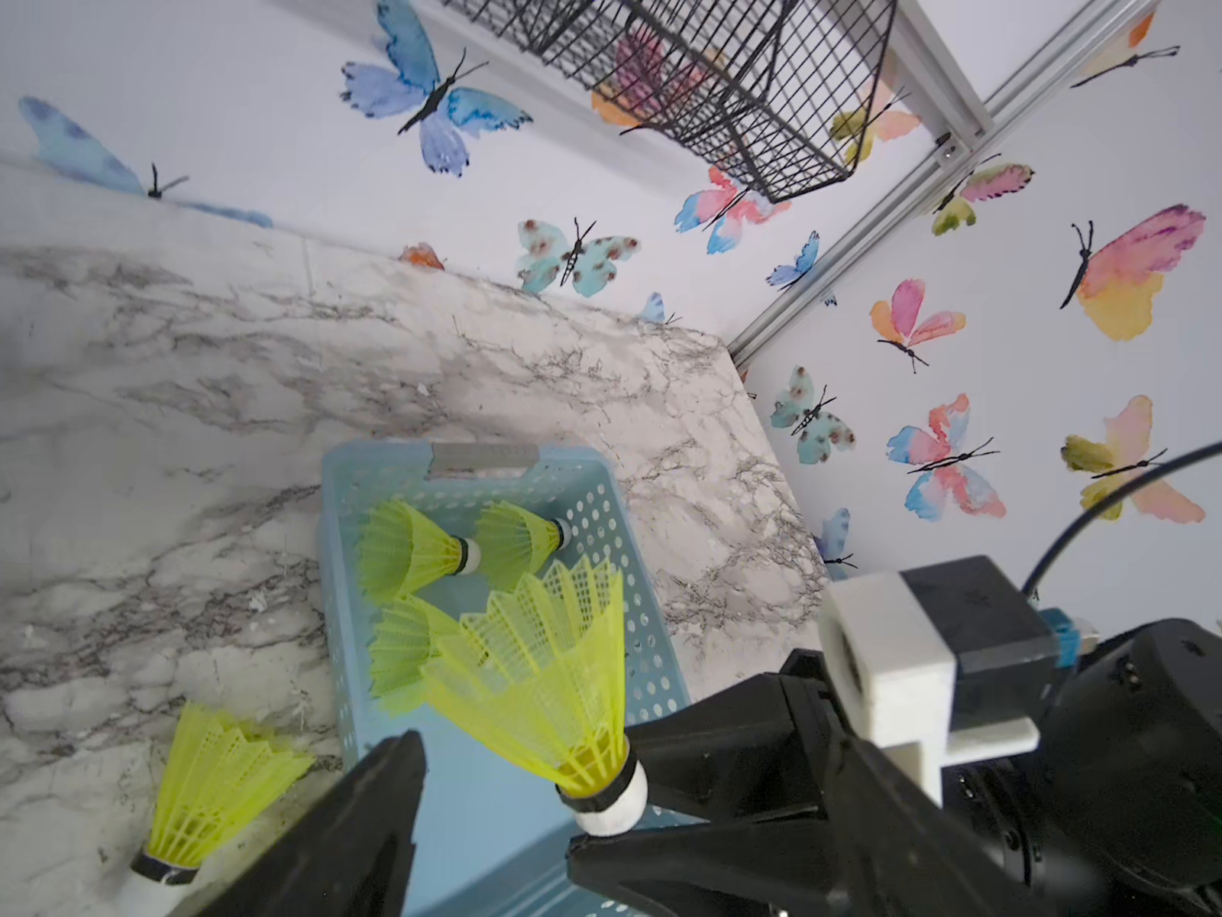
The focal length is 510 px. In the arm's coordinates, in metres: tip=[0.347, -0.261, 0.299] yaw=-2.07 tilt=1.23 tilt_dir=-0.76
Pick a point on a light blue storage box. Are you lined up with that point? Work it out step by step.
Light blue storage box: at (496, 829)
Spot straight below the gripper: (321, 858)
Error right in the image ≈ 0.099 m
Error up in the image ≈ 0.017 m
Image right, in the arm's axes = (cos(yaw), sin(yaw)) = (cos(-2.07), sin(-2.07)) = (-0.479, -0.878)
Image up, in the arm's axes = (-sin(yaw), cos(yaw)) = (0.878, -0.479)
Move = error right × image right + error up × image up = 0.099 × (-0.479, -0.878) + 0.017 × (0.878, -0.479) = (-0.032, -0.095) m
Goal = tip + move = (0.347, -0.261) + (-0.032, -0.095) = (0.315, -0.356) m
Distance to move = √((-0.032)² + (-0.095)²) = 0.100 m
Lined up (within 0.02 m)? 0.100 ≥ 0.02, so no
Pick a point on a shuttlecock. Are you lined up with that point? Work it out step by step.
Shuttlecock: at (231, 769)
Spot straight below the gripper: (321, 858)
Error right in the image ≈ -0.057 m
Error up in the image ≈ 0.027 m
Image right, in the arm's axes = (cos(yaw), sin(yaw)) = (cos(-2.07), sin(-2.07)) = (-0.479, -0.878)
Image up, in the arm's axes = (-sin(yaw), cos(yaw)) = (0.878, -0.479)
Move = error right × image right + error up × image up = -0.057 × (-0.479, -0.878) + 0.027 × (0.878, -0.479) = (0.051, 0.037) m
Goal = tip + move = (0.347, -0.261) + (0.051, 0.037) = (0.398, -0.224) m
Distance to move = √(0.051² + 0.037²) = 0.063 m
Lined up (within 0.02 m)? 0.063 ≥ 0.02, so no
